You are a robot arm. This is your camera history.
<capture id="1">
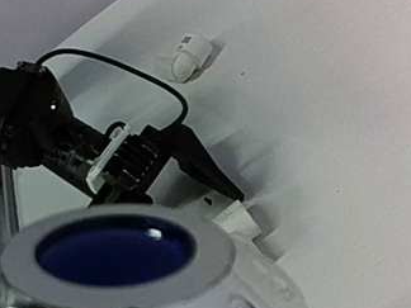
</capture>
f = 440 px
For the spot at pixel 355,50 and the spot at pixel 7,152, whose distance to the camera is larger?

The spot at pixel 355,50

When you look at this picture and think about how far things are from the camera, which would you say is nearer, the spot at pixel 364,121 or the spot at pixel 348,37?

The spot at pixel 364,121

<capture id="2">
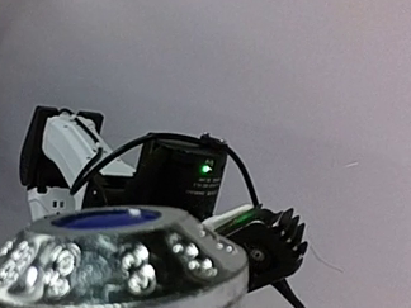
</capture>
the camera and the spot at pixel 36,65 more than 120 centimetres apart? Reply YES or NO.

NO

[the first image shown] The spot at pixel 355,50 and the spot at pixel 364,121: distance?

9.1 centimetres

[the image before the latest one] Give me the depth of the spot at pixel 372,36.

42.6 centimetres

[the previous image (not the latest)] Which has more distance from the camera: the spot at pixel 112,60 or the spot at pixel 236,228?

The spot at pixel 112,60

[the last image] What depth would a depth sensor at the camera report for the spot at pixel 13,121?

68.7 centimetres

